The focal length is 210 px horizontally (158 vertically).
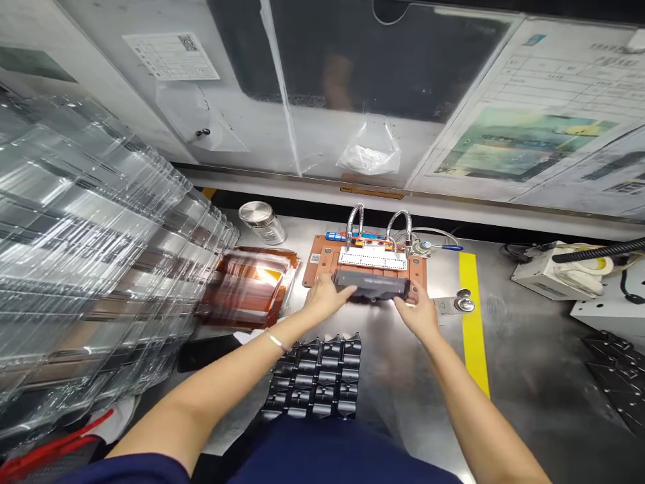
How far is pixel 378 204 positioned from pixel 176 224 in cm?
43.1

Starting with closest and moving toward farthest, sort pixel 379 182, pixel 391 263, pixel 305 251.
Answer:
1. pixel 379 182
2. pixel 391 263
3. pixel 305 251

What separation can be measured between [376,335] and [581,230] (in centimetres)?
68.0

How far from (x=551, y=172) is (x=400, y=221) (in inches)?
12.09

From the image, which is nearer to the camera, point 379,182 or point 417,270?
point 379,182

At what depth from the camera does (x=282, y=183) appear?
1.643ft

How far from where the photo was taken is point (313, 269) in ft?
1.906

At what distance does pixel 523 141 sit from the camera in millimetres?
266

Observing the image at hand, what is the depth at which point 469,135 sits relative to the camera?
0.897 feet

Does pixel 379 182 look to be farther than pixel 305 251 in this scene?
No

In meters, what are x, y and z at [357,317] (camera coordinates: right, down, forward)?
(0.111, 0.311, 0.659)

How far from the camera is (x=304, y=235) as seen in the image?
26.26 inches

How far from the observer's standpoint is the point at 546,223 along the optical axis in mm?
499

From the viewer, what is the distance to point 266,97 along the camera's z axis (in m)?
0.277

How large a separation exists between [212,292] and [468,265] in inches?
28.45

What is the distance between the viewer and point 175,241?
411 mm

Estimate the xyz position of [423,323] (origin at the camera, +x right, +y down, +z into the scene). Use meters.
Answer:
(0.181, 0.193, 0.369)

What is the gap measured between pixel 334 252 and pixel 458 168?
1.161 feet

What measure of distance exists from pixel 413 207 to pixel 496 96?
0.315 metres

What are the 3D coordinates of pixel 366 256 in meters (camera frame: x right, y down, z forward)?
(0.112, 0.048, 0.517)

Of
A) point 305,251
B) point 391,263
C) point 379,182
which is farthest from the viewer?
point 305,251

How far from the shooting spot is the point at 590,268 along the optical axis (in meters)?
0.499

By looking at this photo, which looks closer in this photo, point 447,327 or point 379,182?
point 379,182
